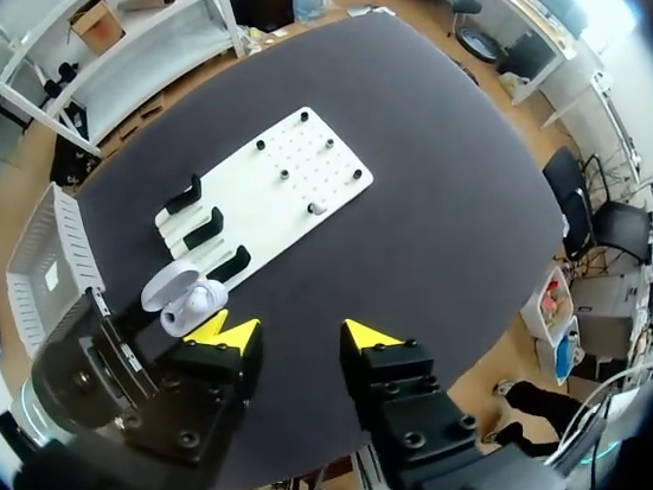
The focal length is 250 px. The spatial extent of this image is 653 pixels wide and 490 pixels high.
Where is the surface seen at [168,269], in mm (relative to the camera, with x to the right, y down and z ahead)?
(-94, 16, 129)

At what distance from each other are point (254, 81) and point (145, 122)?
127.8 centimetres

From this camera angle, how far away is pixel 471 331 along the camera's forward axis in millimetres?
337

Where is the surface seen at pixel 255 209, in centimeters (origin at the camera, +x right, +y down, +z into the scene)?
(-9.6, -4.8, 32.7)

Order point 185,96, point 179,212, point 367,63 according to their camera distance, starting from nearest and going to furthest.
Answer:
point 179,212 → point 185,96 → point 367,63

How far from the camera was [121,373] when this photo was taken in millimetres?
126

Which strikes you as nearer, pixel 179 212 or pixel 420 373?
pixel 420 373

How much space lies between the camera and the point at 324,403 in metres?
0.310

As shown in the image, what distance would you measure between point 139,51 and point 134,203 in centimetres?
166.5

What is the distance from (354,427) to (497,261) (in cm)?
34.9

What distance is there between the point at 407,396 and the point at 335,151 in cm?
33.3

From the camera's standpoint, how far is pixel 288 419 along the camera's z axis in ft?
0.992

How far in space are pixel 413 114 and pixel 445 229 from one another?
20.1 cm

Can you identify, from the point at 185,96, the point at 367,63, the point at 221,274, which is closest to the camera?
the point at 221,274

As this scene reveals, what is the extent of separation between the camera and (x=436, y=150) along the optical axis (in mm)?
365

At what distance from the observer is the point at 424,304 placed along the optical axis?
0.336m

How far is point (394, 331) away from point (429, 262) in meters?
0.110

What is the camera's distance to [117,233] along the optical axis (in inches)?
12.37

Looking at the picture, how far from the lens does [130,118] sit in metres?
1.052

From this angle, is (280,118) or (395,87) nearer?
(280,118)

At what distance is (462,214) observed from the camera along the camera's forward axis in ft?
1.167

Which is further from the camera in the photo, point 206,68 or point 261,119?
point 206,68

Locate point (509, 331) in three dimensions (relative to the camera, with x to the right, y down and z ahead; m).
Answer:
(1.014, 0.485, 1.051)
